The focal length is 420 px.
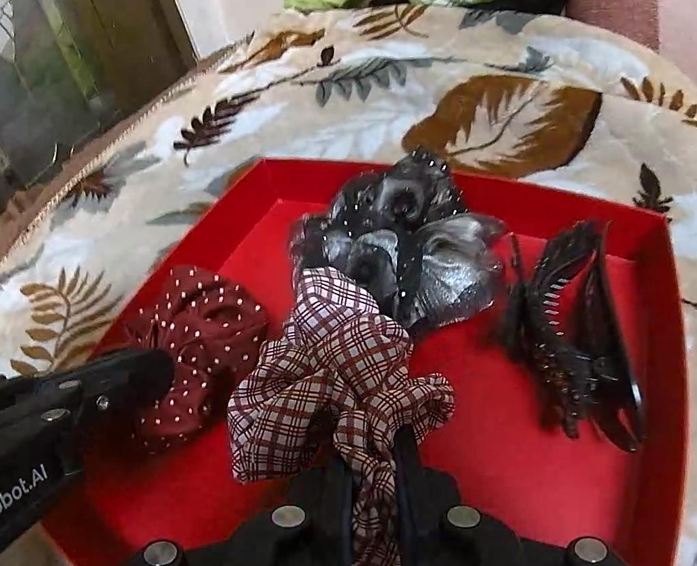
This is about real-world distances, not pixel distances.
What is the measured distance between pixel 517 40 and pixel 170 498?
45.7 cm

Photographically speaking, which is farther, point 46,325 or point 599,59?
point 599,59

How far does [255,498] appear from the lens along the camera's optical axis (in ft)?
0.470

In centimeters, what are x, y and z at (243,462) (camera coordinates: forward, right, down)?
(11.2, -3.2, 5.3)

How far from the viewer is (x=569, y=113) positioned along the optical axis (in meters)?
0.243

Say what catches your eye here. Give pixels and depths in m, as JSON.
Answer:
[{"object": "red tray", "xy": [656, 333], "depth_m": 0.142}, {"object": "plaid scrunchie", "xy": [335, 374], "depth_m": 0.113}, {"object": "leaf-print blanket", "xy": [510, 117], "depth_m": 0.268}, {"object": "grey sheer scrunchie", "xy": [409, 252], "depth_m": 0.165}]

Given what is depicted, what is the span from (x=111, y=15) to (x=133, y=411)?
0.976 metres

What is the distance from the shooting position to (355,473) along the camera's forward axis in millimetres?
92

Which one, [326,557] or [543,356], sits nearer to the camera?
[326,557]

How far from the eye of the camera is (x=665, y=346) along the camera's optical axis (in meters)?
0.129

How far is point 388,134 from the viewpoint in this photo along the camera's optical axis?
0.309 metres

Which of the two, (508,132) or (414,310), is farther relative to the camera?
(508,132)

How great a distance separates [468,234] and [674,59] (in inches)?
13.73

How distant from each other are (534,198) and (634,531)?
0.521 ft

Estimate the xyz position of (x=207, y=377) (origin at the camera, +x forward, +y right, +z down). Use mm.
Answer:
(150, -54, 35)

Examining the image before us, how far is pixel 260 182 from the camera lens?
25.8 centimetres

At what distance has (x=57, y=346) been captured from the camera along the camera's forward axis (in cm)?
22.9

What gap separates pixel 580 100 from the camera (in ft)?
0.775
